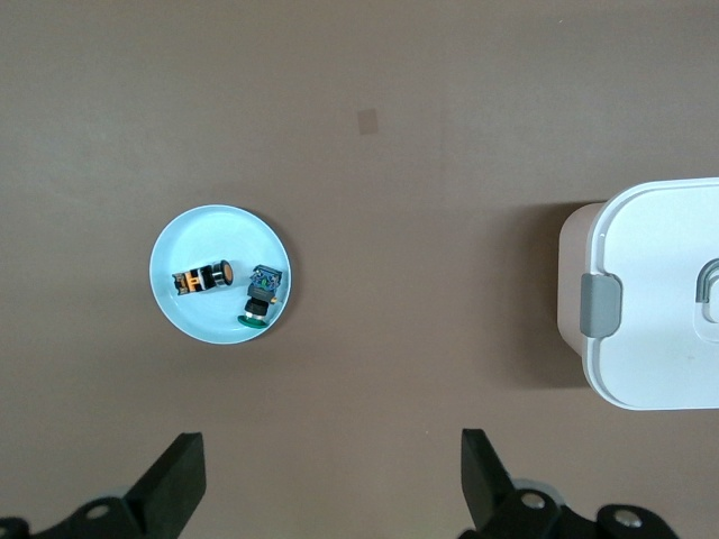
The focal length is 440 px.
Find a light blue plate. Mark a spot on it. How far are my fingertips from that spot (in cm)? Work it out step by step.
Where the fingertips would meet: pixel (335, 438), depth ≈ 16.4 cm
Light blue plate: pixel (215, 323), depth ≈ 59.5 cm
Forward = object depth − fingertip depth = 59.5 − 16.4 = 43.1 cm
Right of the fingertips ≈ -19.3 cm
Down from the fingertips ≈ 0.6 cm
Straight-line distance = √(forward² + right² + down²) = √(43.1² + (-19.3)² + 0.6²) = 47.2 cm
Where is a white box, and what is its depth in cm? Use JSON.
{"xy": [663, 292], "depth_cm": 42.4}
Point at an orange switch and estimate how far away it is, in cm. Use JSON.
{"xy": [203, 279], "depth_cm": 55.1}
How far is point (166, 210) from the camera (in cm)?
57.1
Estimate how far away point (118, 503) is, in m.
0.106
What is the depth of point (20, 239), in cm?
58.0
